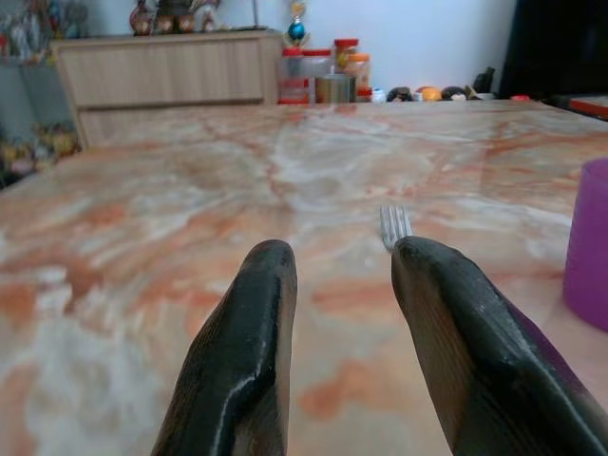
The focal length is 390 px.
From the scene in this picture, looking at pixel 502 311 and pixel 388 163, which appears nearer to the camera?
pixel 502 311

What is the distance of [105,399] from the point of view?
0.603ft

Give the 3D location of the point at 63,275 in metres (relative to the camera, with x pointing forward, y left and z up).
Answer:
(0.281, 0.177, -0.037)

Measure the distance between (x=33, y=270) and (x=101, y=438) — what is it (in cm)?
17.9

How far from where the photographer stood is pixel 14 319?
0.237 metres

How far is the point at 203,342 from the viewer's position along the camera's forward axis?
0.212 ft

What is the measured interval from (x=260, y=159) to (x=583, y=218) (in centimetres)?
40.0

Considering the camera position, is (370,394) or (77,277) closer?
(370,394)

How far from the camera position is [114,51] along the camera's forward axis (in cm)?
104.8

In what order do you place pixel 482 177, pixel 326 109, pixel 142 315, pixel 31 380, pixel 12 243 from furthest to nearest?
pixel 326 109
pixel 482 177
pixel 12 243
pixel 142 315
pixel 31 380

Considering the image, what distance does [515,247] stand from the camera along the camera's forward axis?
29.8cm

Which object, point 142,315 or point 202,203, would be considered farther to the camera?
point 202,203

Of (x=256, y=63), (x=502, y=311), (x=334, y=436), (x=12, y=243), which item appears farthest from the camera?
(x=256, y=63)

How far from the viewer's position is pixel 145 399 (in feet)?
0.600

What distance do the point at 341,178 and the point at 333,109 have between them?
1.468 feet

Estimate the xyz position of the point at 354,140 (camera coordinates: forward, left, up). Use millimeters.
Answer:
(616, -80, 135)

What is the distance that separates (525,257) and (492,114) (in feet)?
1.942

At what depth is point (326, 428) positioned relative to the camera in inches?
6.54

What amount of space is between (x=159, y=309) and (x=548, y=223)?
12.65 inches

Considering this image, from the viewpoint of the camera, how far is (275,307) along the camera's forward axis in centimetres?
6.9

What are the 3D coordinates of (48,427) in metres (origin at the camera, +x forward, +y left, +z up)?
(0.171, 0.114, -0.090)

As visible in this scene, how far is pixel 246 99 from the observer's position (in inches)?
43.29

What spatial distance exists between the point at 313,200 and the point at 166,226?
144 mm
